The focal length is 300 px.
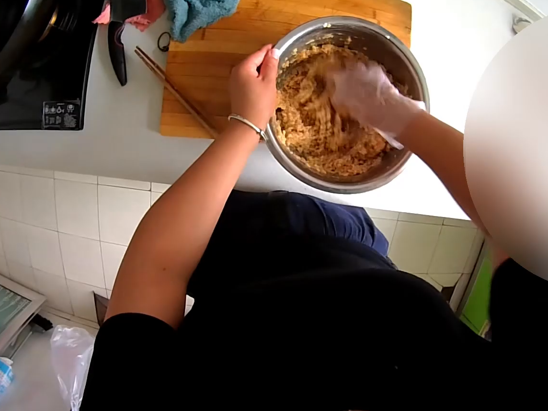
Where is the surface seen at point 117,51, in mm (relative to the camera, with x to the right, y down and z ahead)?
(-290, -278, 428)

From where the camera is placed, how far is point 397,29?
1.433 feet

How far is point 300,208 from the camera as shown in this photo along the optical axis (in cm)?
40.1

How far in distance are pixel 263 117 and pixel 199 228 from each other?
5.86 inches

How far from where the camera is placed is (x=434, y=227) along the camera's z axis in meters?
1.376

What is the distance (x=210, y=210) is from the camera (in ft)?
1.068

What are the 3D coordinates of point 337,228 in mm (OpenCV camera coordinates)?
(85, 30, 385)

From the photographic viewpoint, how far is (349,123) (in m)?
0.468

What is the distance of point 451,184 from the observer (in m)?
0.299

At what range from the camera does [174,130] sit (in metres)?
0.475

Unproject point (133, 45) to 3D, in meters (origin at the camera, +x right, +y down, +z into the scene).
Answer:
(-0.264, -0.292, 0.439)

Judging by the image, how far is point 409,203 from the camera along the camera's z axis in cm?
62.7

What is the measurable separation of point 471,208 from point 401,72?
0.239m

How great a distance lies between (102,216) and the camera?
1.267 metres
